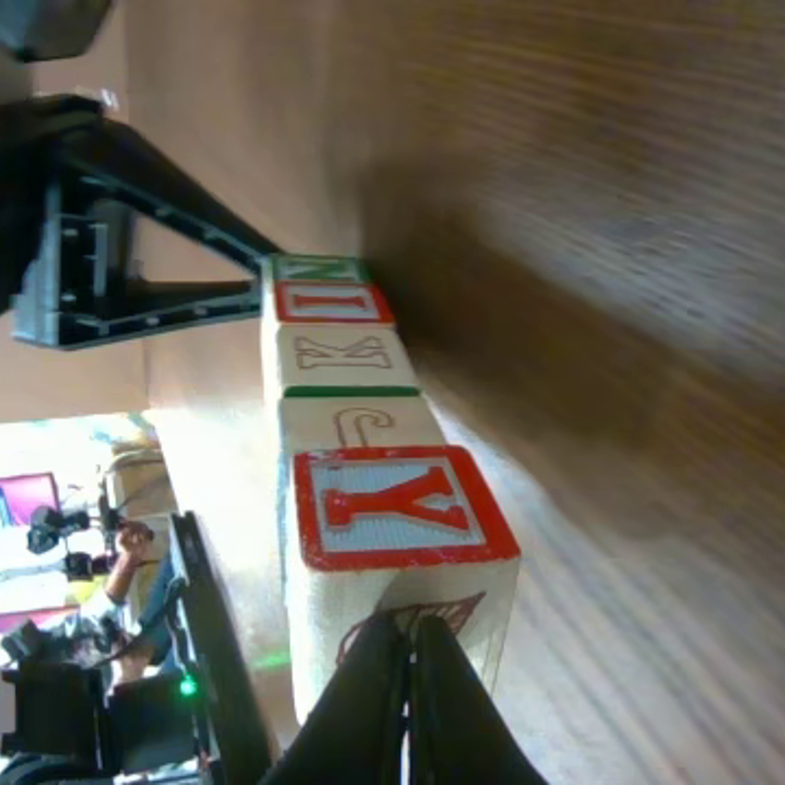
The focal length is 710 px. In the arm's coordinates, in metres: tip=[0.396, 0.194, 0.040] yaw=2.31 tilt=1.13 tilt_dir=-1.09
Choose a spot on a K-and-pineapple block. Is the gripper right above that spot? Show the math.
K-and-pineapple block: pixel (404, 552)
Spot straight below the gripper: (501, 624)
Gap right in the picture ≈ -0.001 m
Gap up in the picture ≈ 0.013 m
Picture right, in the arm's axes = (cos(yaw), sin(yaw)) = (cos(2.31), sin(2.31)) = (-0.674, 0.739)
Picture up, in the arm's axes = (-sin(yaw), cos(yaw)) = (-0.739, -0.674)
Move = gap right × picture right + gap up × picture up = -0.001 × (-0.674, 0.739) + 0.013 × (-0.739, -0.674) = (-0.009, -0.010) m
New position = tip + move = (0.396, 0.194) + (-0.009, -0.010) = (0.387, 0.184) m
Length of the move = √((-0.009)² + (-0.010)²) = 0.013 m
Lined up (within 0.02 m)? 0.013 < 0.02, so yes
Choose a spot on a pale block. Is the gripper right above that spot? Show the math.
Pale block: pixel (343, 360)
Spot straight below the gripper: (501, 624)
Gap right in the picture ≈ -0.066 m
Gap up in the picture ≈ 0.029 m
Picture right, in the arm's axes = (cos(yaw), sin(yaw)) = (cos(2.31), sin(2.31)) = (-0.674, 0.739)
Picture up, in the arm's axes = (-sin(yaw), cos(yaw)) = (-0.739, -0.674)
Move = gap right × picture right + gap up × picture up = -0.066 × (-0.674, 0.739) + 0.029 × (-0.739, -0.674) = (0.023, -0.068) m
New position = tip + move = (0.396, 0.194) + (0.023, -0.068) = (0.419, 0.126) m
Length of the move = √(0.023² + (-0.068)²) = 0.072 m
Lined up (within 0.02 m)? 0.072 ≥ 0.02, so no
